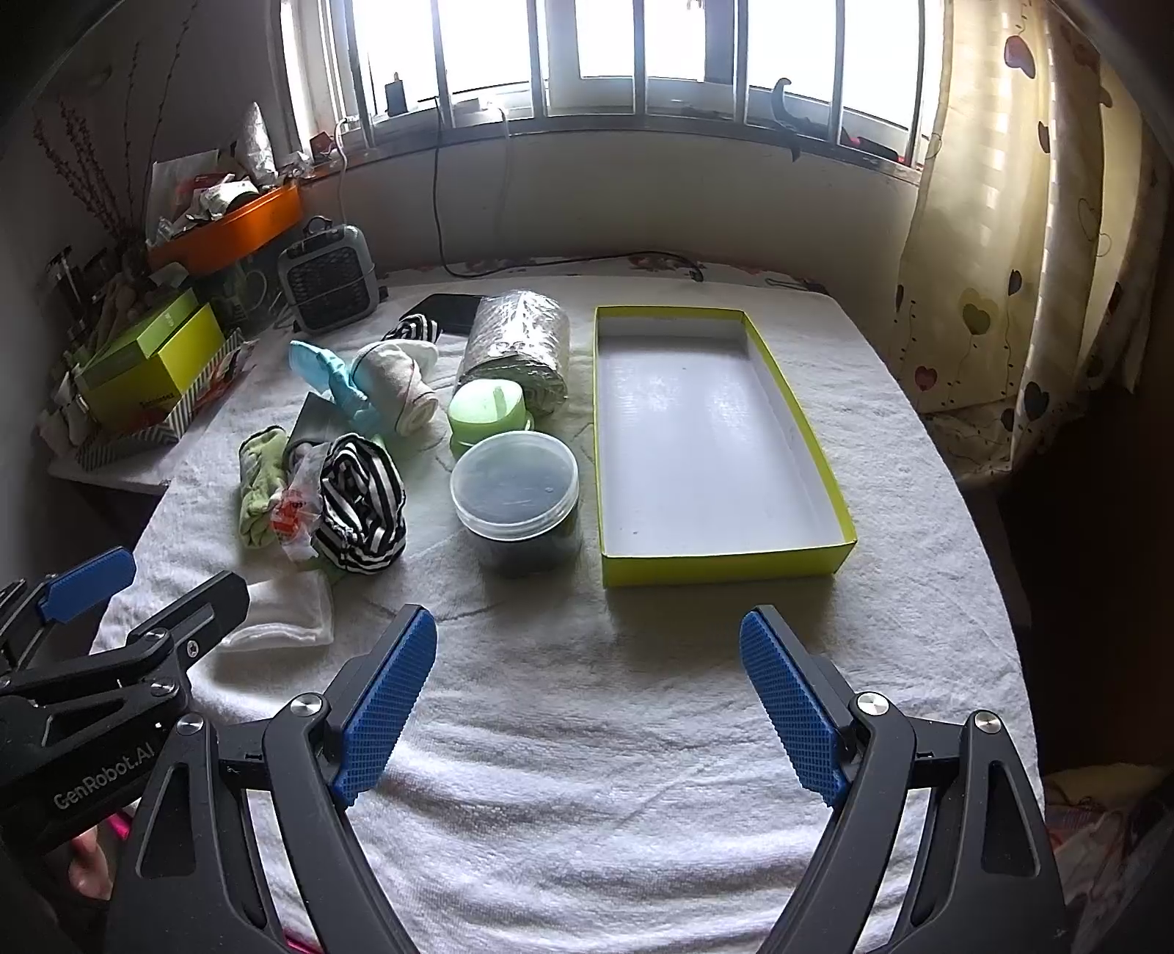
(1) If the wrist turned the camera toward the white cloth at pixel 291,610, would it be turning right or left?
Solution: left
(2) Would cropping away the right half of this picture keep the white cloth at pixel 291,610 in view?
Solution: yes
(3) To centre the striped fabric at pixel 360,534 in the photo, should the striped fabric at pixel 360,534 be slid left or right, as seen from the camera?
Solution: right
